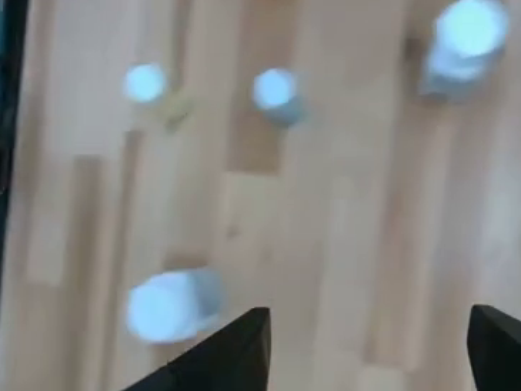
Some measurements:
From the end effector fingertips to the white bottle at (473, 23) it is 26 centimetres.
